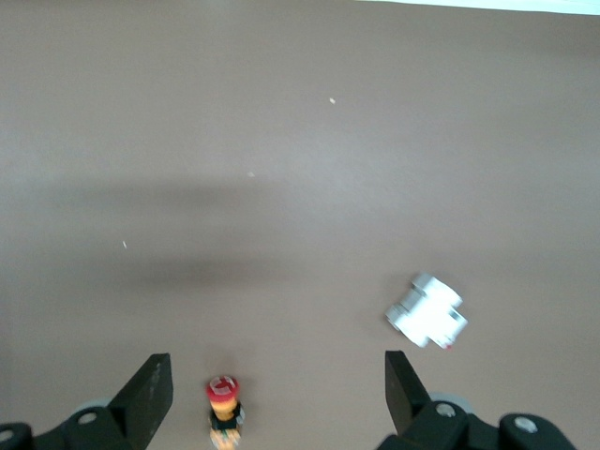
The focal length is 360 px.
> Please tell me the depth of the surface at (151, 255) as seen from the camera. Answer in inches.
16.6 in.
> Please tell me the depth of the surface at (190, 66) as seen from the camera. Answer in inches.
15.8 in.
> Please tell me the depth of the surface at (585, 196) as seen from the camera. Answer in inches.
18.1 in.
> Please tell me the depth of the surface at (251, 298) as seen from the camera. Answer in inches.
17.2 in.
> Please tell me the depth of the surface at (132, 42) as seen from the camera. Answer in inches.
15.5 in.
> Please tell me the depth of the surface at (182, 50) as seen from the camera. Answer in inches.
15.7 in.
